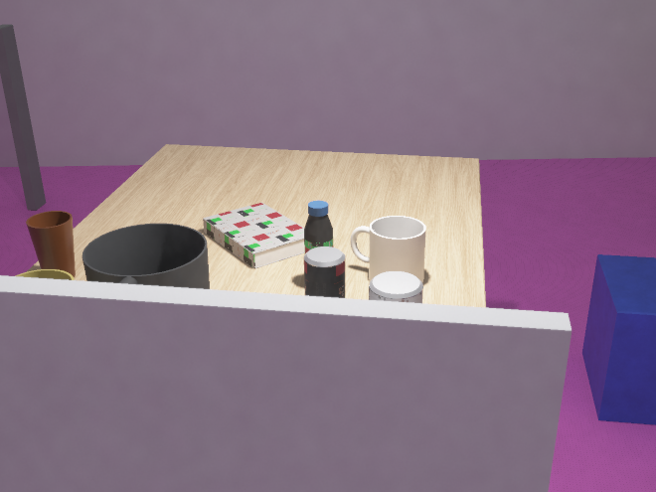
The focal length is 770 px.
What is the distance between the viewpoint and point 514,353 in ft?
1.50

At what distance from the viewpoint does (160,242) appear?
1.18 meters

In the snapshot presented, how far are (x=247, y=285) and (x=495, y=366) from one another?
2.493ft

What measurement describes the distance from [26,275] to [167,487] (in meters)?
0.56

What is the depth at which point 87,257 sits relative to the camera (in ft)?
3.60

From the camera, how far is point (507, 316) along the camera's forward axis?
45.8 centimetres

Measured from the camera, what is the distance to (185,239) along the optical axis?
1165mm

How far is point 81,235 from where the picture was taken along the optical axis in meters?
1.36

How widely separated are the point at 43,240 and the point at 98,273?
0.18 meters

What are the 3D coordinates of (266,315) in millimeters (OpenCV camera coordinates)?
(-37, 42, 472)

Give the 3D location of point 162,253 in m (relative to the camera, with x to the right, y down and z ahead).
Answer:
(-0.252, 0.012, 1.188)

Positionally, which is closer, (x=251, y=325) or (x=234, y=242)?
(x=251, y=325)

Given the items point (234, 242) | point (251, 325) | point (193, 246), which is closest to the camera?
point (251, 325)

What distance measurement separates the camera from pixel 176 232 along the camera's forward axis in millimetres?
1168

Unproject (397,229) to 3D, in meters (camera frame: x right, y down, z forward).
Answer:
(0.109, -0.027, 1.209)

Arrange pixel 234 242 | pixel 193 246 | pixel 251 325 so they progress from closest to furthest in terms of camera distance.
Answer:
pixel 251 325 → pixel 193 246 → pixel 234 242

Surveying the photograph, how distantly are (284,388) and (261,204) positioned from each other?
93.2cm

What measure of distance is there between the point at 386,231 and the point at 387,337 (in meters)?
0.75

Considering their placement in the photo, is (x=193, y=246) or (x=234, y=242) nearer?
(x=193, y=246)

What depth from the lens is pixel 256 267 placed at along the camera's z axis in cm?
123.9

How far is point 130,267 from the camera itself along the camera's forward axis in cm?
118.3

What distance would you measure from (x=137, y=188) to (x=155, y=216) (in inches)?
6.03
